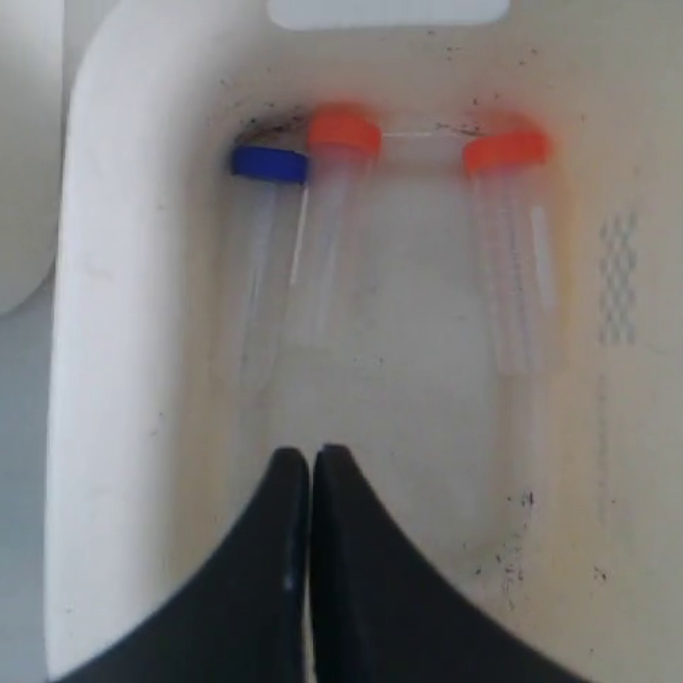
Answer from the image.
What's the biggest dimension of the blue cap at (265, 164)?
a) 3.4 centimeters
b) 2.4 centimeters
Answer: a) 3.4 centimeters
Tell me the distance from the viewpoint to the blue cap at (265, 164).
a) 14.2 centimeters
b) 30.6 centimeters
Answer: b) 30.6 centimeters
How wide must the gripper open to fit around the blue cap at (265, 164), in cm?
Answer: 1.5 centimeters
